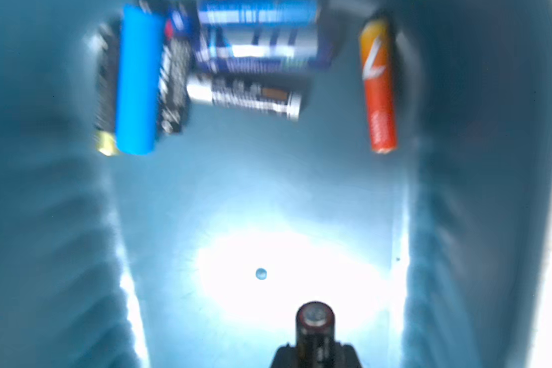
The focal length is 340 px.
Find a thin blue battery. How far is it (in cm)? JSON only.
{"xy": [143, 25], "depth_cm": 11.8}
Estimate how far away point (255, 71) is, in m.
0.125
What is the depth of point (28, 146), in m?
0.116
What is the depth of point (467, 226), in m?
0.104
